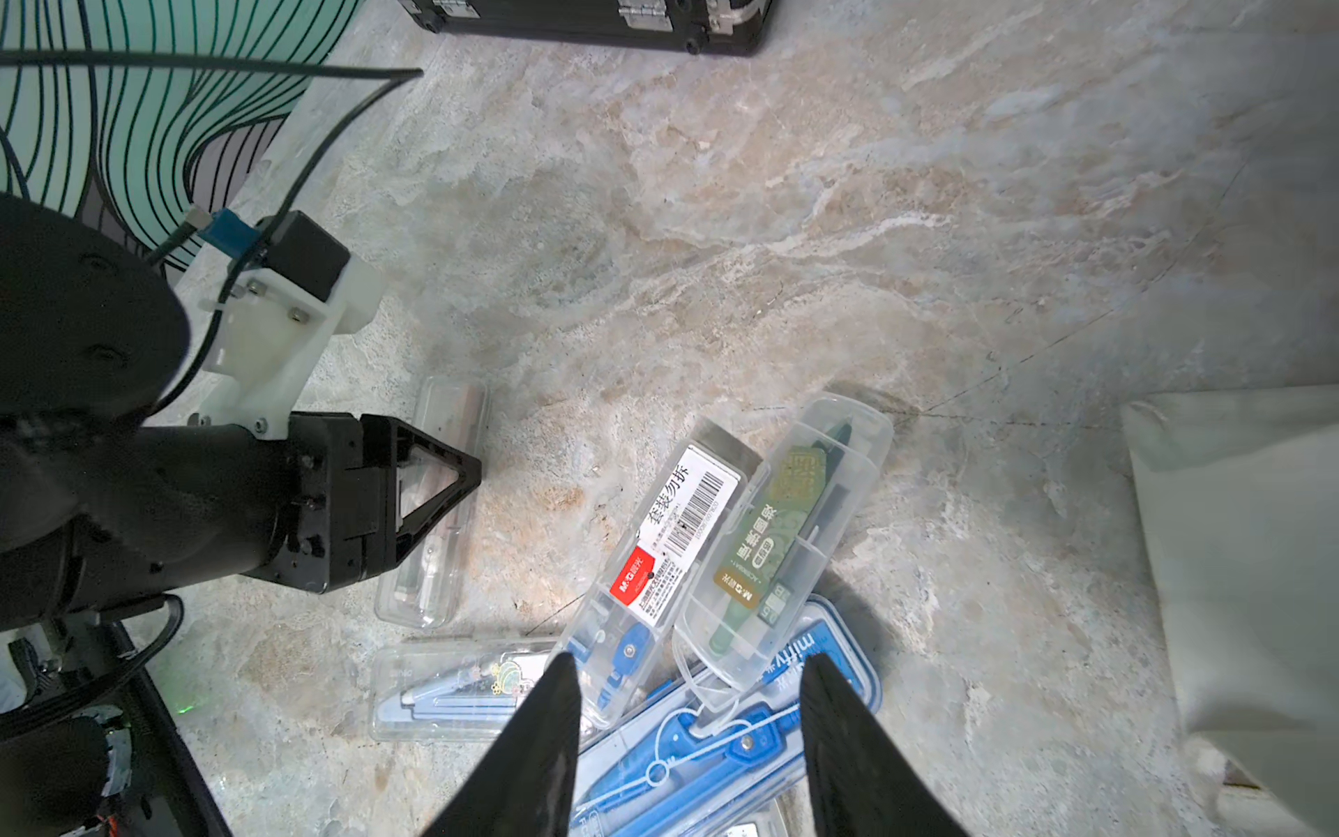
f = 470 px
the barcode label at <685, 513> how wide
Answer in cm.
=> About 3.1 centimetres
